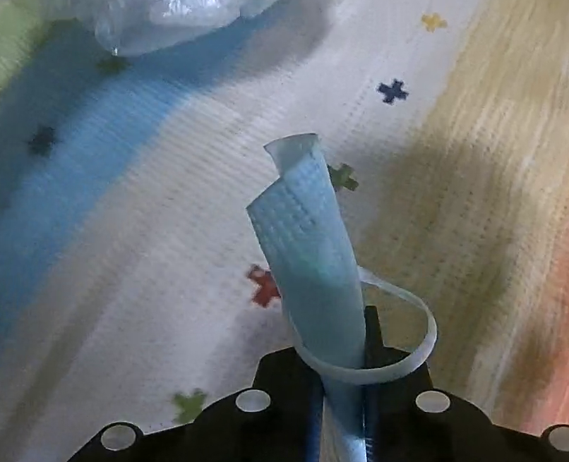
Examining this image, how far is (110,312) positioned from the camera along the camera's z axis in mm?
168

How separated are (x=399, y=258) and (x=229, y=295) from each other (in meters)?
0.071

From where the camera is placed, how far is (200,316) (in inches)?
6.62

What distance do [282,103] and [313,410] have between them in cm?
16.5

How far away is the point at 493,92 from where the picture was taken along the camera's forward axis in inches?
8.09

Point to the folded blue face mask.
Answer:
(319,263)

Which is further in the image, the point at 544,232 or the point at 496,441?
the point at 544,232

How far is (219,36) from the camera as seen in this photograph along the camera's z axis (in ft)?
0.746

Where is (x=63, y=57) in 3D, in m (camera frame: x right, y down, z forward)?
(-0.140, -0.104, 0.229)

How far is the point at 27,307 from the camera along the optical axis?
16.9cm

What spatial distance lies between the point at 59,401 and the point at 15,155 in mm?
131

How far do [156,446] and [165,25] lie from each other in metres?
0.153

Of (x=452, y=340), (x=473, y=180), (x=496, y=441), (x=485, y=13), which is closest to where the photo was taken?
(x=496, y=441)

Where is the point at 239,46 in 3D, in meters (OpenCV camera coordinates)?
(-0.027, -0.101, 0.223)

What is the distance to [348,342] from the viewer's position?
8.6cm

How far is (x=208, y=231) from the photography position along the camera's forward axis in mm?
183

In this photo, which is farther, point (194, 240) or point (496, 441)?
point (194, 240)

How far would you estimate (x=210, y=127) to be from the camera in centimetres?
20.4
